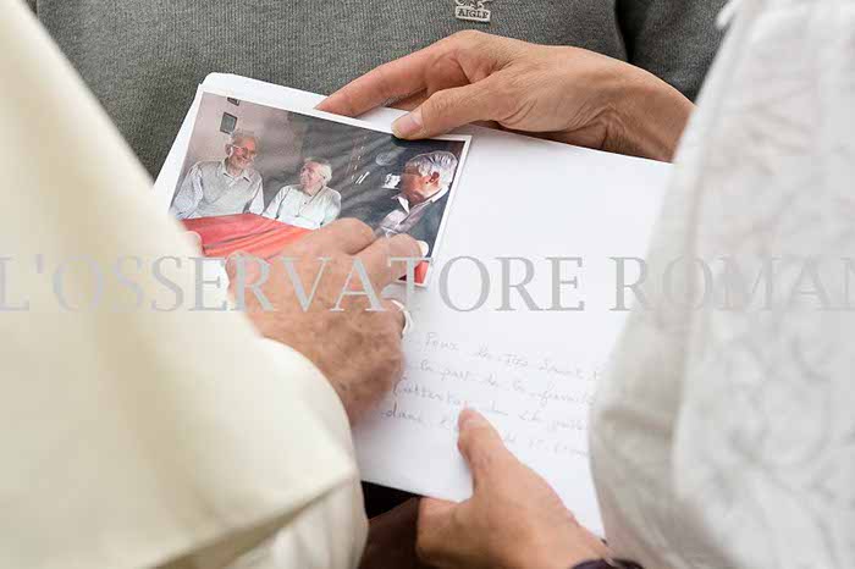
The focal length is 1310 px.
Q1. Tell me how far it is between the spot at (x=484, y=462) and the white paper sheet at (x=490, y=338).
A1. 7 centimetres.

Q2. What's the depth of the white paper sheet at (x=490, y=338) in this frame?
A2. 70 centimetres.

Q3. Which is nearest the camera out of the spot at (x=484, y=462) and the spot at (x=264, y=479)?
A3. The spot at (x=264, y=479).

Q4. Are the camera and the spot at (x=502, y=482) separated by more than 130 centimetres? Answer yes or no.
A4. No.

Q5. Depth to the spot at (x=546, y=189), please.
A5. 73 centimetres.

